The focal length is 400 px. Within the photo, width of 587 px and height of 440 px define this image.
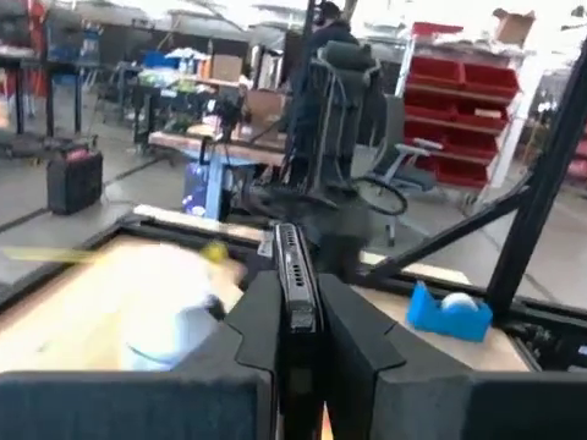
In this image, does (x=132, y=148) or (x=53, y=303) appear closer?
(x=53, y=303)

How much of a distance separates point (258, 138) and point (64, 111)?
329.7 cm

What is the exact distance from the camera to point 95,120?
188.27 inches

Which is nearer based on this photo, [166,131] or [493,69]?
[166,131]

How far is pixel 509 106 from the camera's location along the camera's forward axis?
434.3 centimetres

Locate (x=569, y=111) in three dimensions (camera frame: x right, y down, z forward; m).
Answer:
(0.418, -0.165, 0.635)

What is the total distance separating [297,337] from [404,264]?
697mm

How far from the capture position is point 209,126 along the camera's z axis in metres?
2.494

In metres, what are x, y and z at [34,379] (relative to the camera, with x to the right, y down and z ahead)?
(-0.023, 0.014, 0.033)

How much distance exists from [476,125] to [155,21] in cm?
384.5

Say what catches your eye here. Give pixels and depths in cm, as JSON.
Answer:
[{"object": "phone", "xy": [291, 280], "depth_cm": 9.9}]

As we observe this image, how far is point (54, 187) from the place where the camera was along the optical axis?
2.766 m

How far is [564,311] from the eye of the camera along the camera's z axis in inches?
30.82

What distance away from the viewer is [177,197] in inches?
140.23

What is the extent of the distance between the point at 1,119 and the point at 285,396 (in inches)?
204.25

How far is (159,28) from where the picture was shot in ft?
15.038

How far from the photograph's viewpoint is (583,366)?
0.750 m

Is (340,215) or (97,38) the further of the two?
(97,38)
